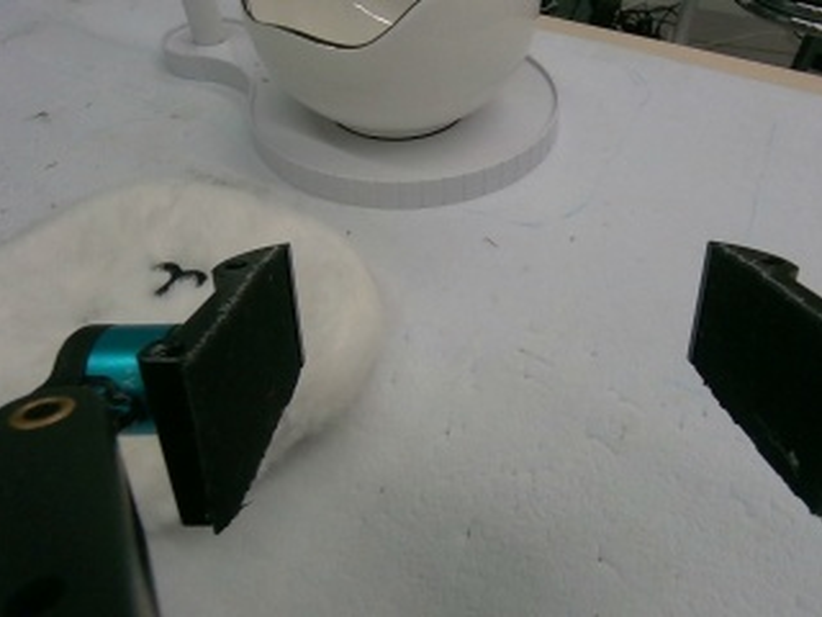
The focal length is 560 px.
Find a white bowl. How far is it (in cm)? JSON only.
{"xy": [394, 65], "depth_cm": 22.1}
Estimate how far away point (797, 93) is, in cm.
33.5
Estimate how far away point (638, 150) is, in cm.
29.2
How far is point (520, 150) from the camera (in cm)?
27.1
